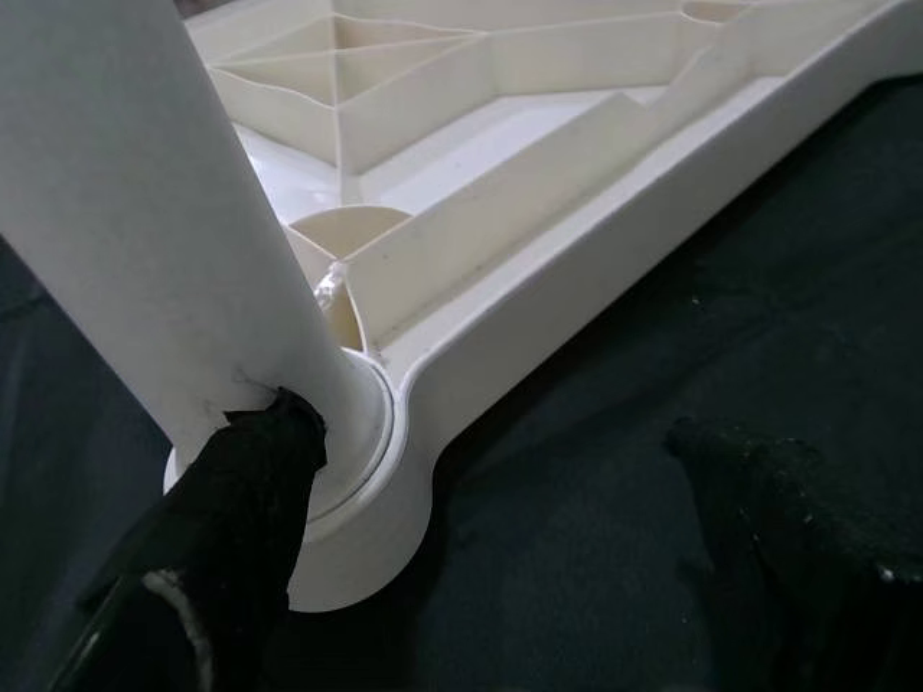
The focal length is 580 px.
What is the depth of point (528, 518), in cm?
13.7
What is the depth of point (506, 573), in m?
0.13
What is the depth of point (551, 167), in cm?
17.0
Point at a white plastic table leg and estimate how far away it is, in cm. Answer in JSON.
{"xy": [136, 209], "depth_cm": 6.9}
